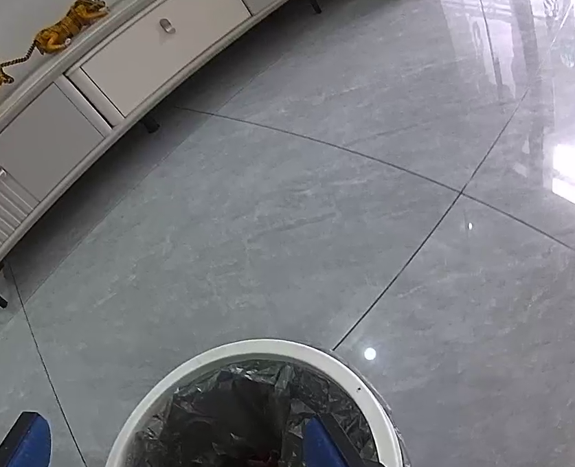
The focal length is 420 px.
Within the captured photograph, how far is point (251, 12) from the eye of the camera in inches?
50.07

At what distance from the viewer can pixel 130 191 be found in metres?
1.113

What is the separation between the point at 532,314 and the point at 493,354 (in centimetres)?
8.6

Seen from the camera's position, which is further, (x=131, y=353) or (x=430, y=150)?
(x=430, y=150)

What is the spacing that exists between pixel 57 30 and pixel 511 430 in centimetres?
138.4

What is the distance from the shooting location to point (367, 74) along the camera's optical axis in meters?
1.049

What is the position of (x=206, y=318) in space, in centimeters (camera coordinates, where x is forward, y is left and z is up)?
(72.2, 14.1, -14.9)

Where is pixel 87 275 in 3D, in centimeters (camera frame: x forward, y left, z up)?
(95.3, 48.7, -9.4)

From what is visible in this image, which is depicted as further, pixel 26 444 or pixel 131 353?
pixel 131 353

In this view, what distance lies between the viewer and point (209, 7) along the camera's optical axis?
1172mm

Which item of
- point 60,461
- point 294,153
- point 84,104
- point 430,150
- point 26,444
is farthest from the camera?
point 84,104

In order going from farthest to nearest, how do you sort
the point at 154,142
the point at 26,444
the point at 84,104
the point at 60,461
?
the point at 154,142 > the point at 84,104 > the point at 60,461 > the point at 26,444

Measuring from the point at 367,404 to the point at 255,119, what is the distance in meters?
0.936

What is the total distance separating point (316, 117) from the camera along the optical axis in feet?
3.286

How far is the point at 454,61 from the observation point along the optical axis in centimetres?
96.3

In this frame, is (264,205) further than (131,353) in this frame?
Yes

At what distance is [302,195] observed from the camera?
2.751 ft

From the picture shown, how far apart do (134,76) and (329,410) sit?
3.599ft

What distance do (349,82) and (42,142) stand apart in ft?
2.688

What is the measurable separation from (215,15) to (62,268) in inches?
35.28

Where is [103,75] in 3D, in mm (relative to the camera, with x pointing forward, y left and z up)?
(1040, 474, 460)

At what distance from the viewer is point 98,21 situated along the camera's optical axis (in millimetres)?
1062

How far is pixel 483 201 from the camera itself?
67.2 cm
